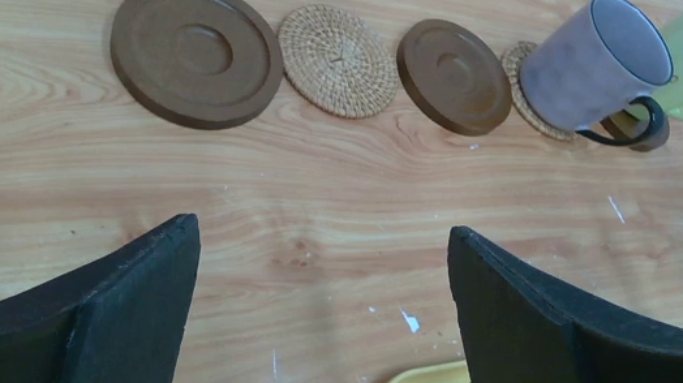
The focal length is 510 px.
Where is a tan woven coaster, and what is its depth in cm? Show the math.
Position in the image: (340, 67)
Edge pixels: (290, 14), (384, 108)
Size in the image = √((384 - 290)² + (108 - 14)²) = 133 px
Actual size ≈ 9.8 cm
Depth = focal length · actual size / size in the image = 510 · 9.8 / 133 = 37.6 cm
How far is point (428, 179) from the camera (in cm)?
37.3
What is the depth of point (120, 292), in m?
0.09
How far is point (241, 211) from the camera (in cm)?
30.1
